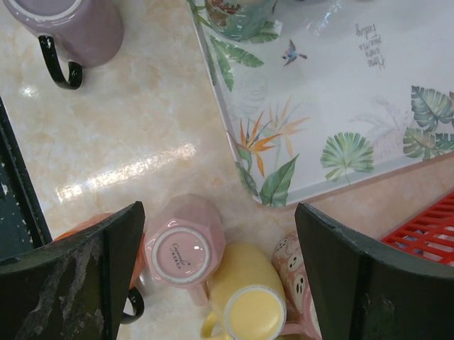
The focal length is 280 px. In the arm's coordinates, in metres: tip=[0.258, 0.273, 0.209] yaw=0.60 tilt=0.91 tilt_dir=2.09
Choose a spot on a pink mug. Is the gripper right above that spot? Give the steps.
Pink mug: at (185, 240)
Where the gripper would land: (204, 193)
Gap right in the picture ≈ -0.020 m
Gap up in the picture ≈ -0.035 m
Picture right, in the arm's axes = (cos(yaw), sin(yaw)) = (cos(0.60), sin(0.60)) = (0.825, 0.565)
Picture up, in the arm's axes = (-sin(yaw), cos(yaw)) = (-0.565, 0.825)
Move = gap right × picture right + gap up × picture up = -0.020 × (0.825, 0.565) + (-0.035) × (-0.565, 0.825) = (0.003, -0.040) m
Target = tip + move = (0.258, 0.273) + (0.003, -0.040) = (0.261, 0.233) m
Distance to move = √(0.003² + (-0.040)²) = 0.040 m
Lined up (within 0.02 m)? 0.040 ≥ 0.02, so no
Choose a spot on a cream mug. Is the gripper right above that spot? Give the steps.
Cream mug: at (246, 293)
Where the gripper would land: (204, 193)
Gap right in the picture ≈ 0.033 m
Gap up in the picture ≈ -0.084 m
Picture right, in the arm's axes = (cos(yaw), sin(yaw)) = (cos(0.60), sin(0.60)) = (0.825, 0.565)
Picture up, in the arm's axes = (-sin(yaw), cos(yaw)) = (-0.565, 0.825)
Move = gap right × picture right + gap up × picture up = 0.033 × (0.825, 0.565) + (-0.084) × (-0.565, 0.825) = (0.075, -0.051) m
Target = tip + move = (0.258, 0.273) + (0.075, -0.051) = (0.333, 0.222) m
Distance to move = √(0.075² + (-0.051)²) = 0.091 m
Lined up (within 0.02 m)? 0.091 ≥ 0.02, so no
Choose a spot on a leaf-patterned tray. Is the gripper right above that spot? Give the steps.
Leaf-patterned tray: at (336, 98)
Where the gripper would land: (204, 193)
Gap right in the picture ≈ 0.165 m
Gap up in the picture ≈ 0.120 m
Picture right, in the arm's axes = (cos(yaw), sin(yaw)) = (cos(0.60), sin(0.60)) = (0.825, 0.565)
Picture up, in the arm's axes = (-sin(yaw), cos(yaw)) = (-0.565, 0.825)
Move = gap right × picture right + gap up × picture up = 0.165 × (0.825, 0.565) + 0.120 × (-0.565, 0.825) = (0.068, 0.192) m
Target = tip + move = (0.258, 0.273) + (0.068, 0.192) = (0.326, 0.465) m
Distance to move = √(0.068² + 0.192²) = 0.204 m
Lined up (within 0.02 m)? 0.204 ≥ 0.02, so no
